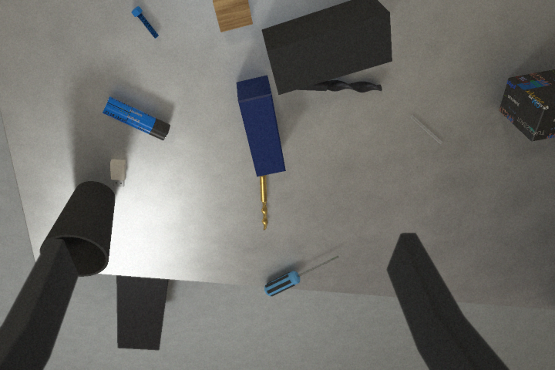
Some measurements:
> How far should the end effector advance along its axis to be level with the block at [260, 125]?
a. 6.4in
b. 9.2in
b.
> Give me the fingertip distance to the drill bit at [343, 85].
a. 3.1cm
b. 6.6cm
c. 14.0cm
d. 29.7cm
d.
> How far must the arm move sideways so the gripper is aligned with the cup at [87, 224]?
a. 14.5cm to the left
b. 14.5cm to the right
a.
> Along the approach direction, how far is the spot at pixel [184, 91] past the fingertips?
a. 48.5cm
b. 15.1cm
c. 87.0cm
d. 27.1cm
d.
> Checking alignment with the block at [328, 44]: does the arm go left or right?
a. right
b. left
a.
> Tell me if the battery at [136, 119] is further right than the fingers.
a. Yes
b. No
b.
